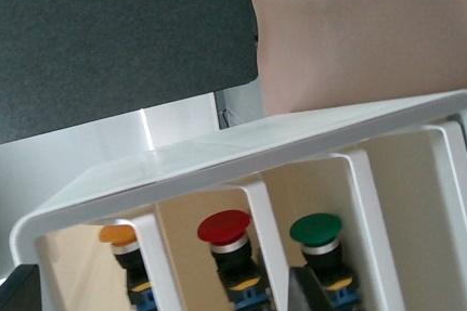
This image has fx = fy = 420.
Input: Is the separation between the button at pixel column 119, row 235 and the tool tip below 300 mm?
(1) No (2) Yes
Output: (2)
